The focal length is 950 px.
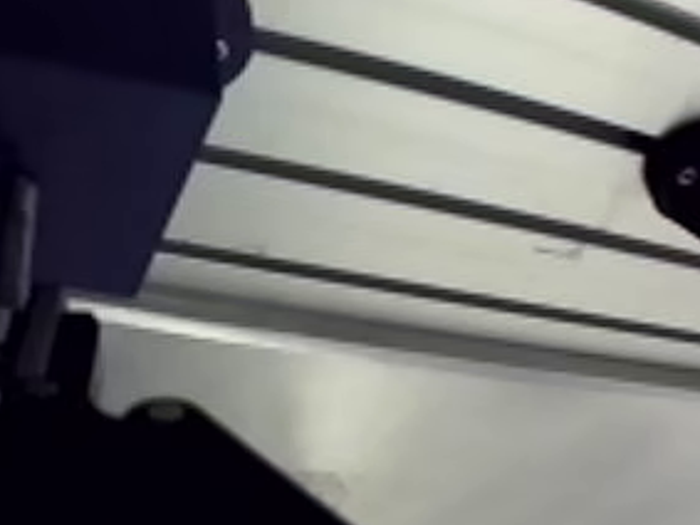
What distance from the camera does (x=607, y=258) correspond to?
1.232ft

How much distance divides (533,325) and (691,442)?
0.554ft

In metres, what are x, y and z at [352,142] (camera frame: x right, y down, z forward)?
(0.001, -0.038, 0.305)

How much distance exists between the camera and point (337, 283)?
36.9 centimetres

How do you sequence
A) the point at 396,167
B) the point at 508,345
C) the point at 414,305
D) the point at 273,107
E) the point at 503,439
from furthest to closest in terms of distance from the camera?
the point at 503,439
the point at 508,345
the point at 414,305
the point at 396,167
the point at 273,107

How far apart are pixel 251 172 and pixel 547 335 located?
0.173 metres

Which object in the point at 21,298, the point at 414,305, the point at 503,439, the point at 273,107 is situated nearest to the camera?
the point at 21,298

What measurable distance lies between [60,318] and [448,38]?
160 mm

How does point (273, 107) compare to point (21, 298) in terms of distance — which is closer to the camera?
point (21, 298)

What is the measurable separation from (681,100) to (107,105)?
0.204 metres

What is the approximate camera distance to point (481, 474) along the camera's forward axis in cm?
50.3

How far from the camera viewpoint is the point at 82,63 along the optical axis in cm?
18.1

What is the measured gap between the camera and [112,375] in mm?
381

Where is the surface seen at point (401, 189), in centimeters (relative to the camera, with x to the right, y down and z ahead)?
(1.8, -2.5, 33.5)

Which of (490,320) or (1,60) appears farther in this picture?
(490,320)

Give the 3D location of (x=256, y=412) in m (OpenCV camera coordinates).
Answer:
(-0.041, 0.067, 0.420)

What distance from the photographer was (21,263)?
0.576ft

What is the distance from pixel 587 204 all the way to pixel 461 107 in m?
0.076

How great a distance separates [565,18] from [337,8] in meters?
0.070

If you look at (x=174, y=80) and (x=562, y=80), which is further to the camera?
(x=562, y=80)

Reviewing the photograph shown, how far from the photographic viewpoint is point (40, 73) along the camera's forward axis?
0.584 ft

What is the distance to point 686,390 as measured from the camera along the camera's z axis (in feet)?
1.505

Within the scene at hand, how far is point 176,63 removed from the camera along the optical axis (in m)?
0.191
